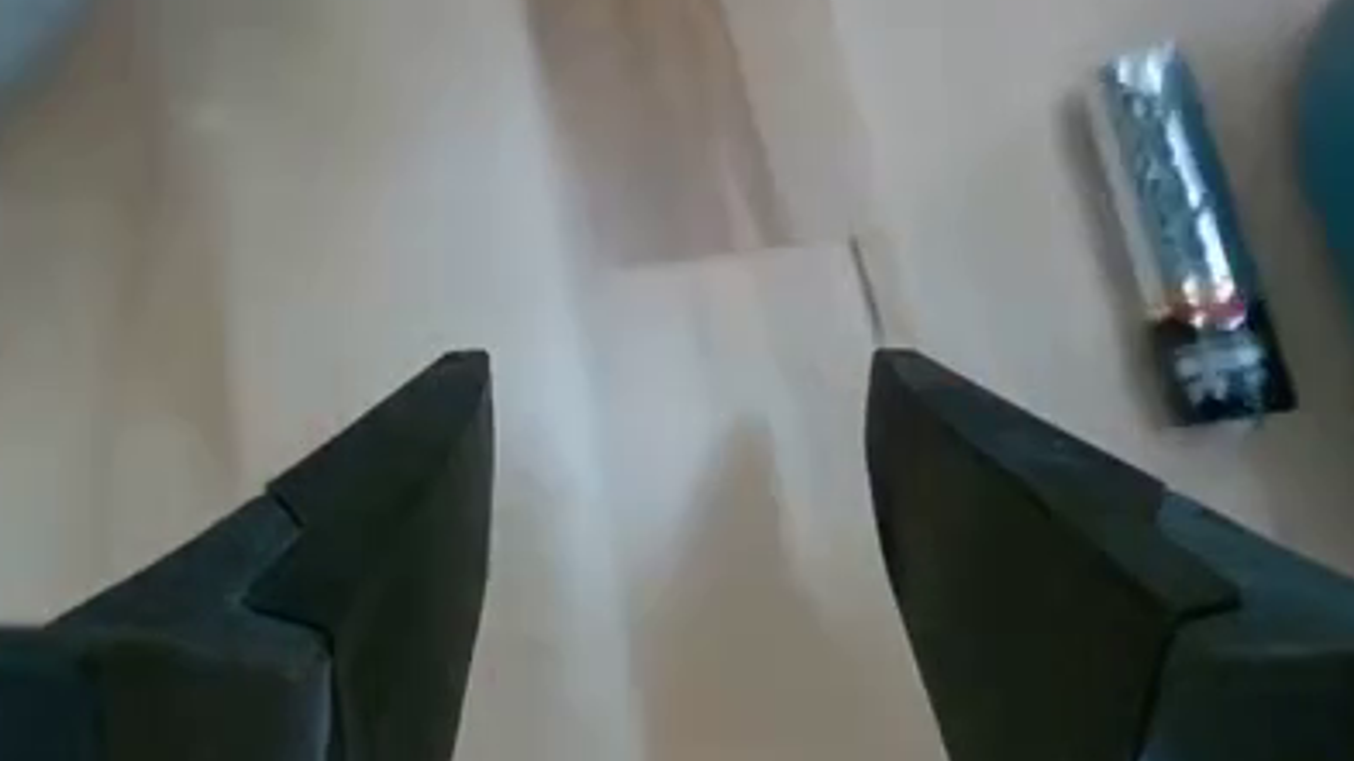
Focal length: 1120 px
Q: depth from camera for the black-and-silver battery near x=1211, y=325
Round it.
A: 14 centimeters
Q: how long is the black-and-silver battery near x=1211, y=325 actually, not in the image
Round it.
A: 5 centimeters
